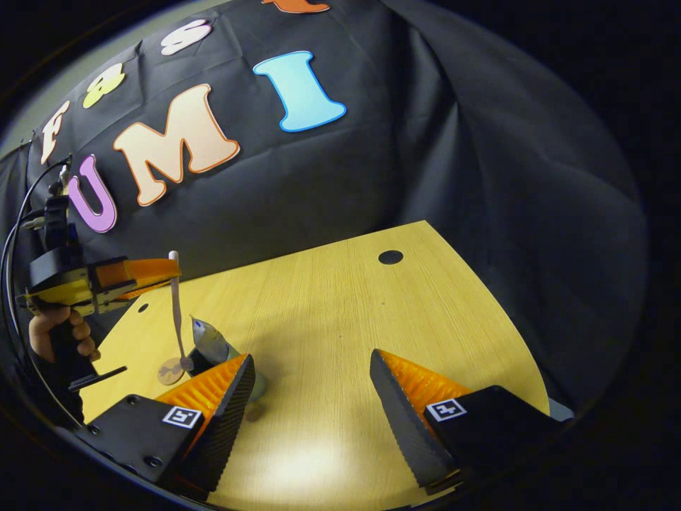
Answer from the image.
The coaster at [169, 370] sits 31.2 cm from the camera.
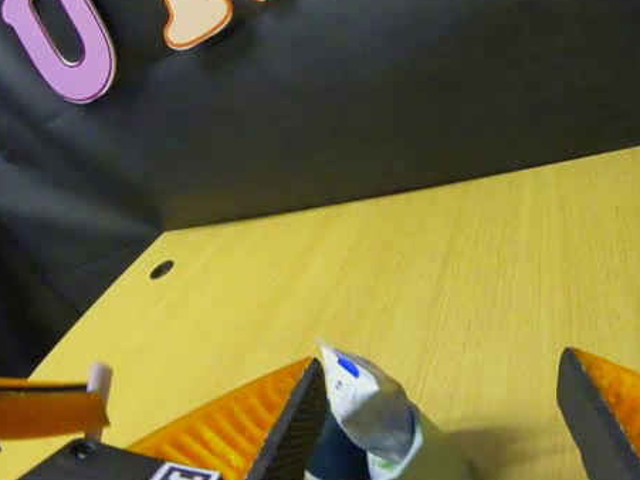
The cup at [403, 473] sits 19.7 cm from the camera.
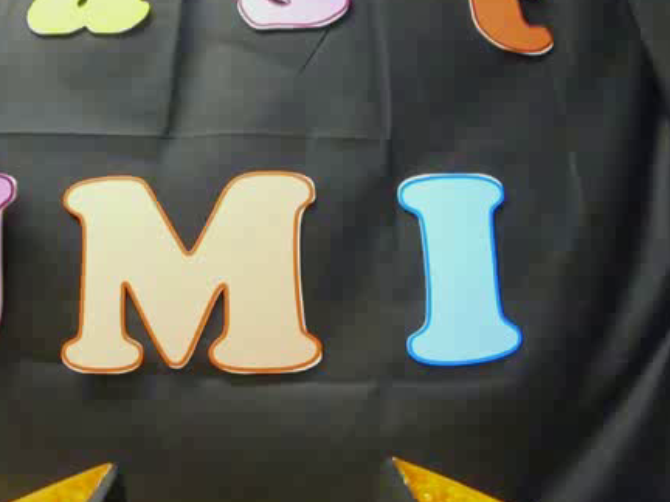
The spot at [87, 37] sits 70.3 cm from the camera.
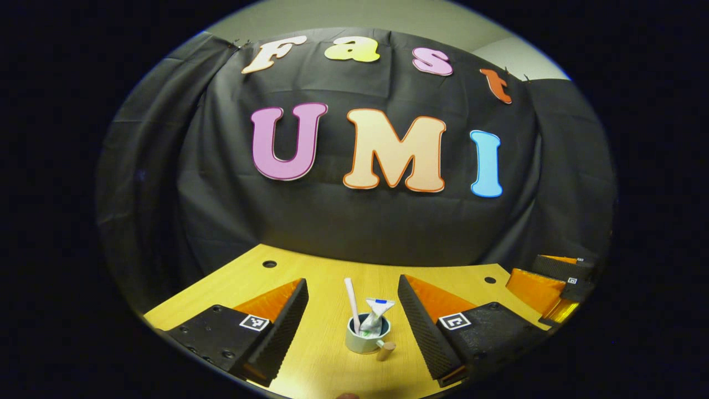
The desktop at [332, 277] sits 51.8 cm from the camera.
